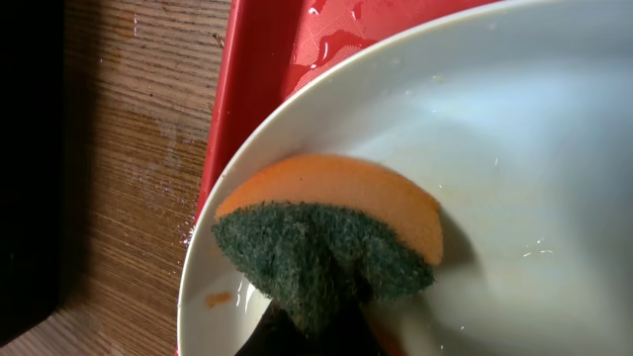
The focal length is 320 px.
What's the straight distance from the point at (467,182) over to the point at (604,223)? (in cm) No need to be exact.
3
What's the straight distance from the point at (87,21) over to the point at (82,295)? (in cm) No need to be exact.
13
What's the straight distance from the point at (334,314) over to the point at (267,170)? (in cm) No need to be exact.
4
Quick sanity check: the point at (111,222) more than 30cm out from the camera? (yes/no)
no
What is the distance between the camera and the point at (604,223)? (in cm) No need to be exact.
7
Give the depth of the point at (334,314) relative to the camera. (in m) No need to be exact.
0.07
